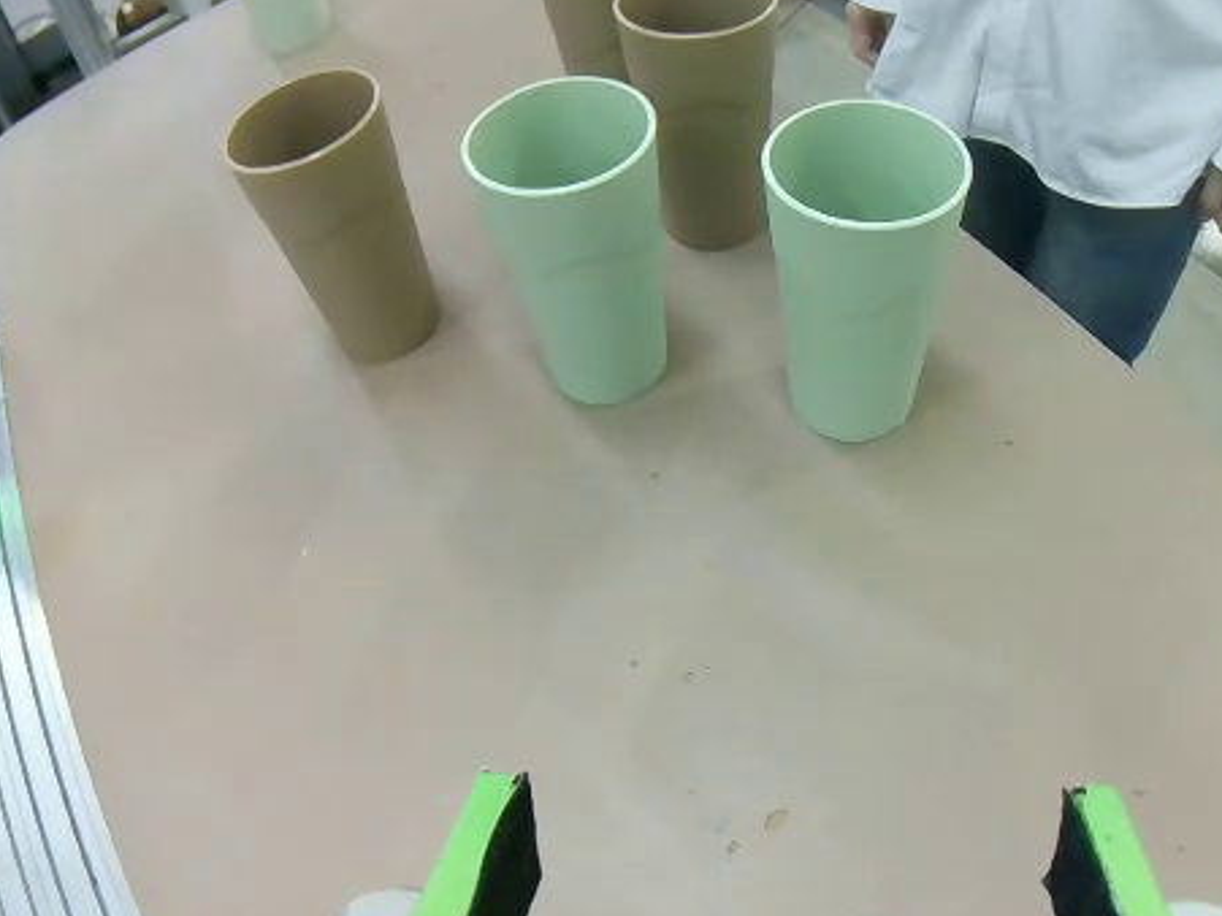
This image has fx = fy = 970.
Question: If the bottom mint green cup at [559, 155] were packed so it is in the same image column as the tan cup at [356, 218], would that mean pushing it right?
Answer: no

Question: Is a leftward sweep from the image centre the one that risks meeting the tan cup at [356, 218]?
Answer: yes

